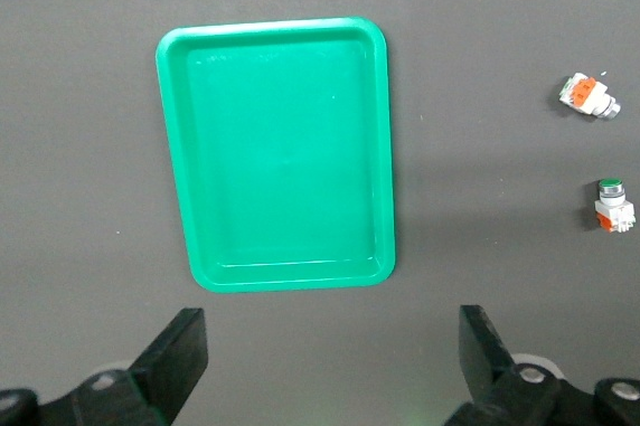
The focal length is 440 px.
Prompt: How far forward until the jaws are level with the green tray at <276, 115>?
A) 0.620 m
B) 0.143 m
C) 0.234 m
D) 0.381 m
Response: D

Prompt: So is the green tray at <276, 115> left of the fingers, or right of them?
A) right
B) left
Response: B

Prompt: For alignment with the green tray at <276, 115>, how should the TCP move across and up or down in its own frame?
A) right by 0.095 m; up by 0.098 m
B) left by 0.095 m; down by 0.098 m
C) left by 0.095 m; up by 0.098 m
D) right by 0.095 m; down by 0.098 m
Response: C

